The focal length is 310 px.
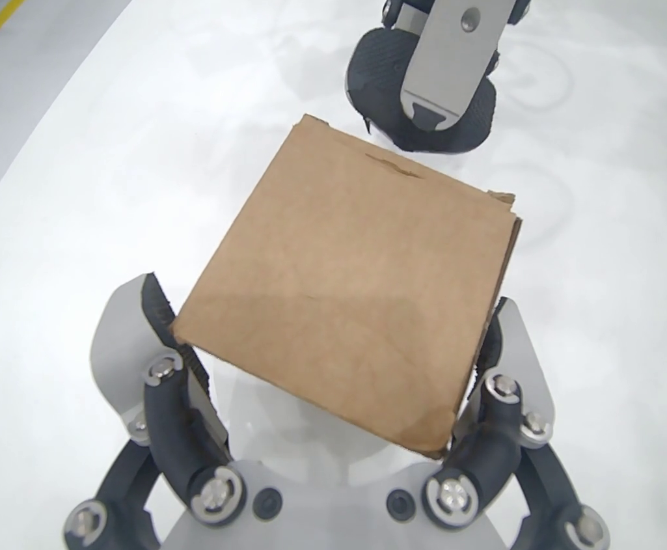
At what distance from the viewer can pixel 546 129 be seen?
210 millimetres

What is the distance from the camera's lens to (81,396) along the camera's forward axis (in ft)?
0.490

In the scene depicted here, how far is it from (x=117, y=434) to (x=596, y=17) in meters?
0.465

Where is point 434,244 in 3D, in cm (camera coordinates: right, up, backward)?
(3.2, 1.0, -9.9)

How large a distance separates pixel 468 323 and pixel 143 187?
0.195 metres

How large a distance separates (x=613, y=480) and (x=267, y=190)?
212mm

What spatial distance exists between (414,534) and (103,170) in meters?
0.238

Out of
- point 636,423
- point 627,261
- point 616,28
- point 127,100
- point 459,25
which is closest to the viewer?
point 459,25

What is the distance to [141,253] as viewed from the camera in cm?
17.5

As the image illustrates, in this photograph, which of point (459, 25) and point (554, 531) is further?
point (459, 25)

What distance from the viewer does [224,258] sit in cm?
9.4

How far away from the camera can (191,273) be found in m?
0.172

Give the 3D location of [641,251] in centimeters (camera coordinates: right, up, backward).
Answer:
(19.4, 1.5, -18.3)

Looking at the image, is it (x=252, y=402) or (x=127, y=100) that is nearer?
(x=252, y=402)

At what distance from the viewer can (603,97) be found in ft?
0.728

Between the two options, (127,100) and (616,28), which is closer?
(127,100)

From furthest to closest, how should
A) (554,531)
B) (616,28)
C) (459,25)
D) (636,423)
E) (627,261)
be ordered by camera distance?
1. (616,28)
2. (627,261)
3. (636,423)
4. (459,25)
5. (554,531)

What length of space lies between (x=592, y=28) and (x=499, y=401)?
346 millimetres

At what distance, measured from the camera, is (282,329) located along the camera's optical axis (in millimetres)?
86

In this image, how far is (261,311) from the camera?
8.7 centimetres

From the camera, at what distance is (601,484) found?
0.140 metres

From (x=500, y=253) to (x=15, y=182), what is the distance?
27.7cm

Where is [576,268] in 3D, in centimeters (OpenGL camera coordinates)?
(14.5, 0.4, -17.8)
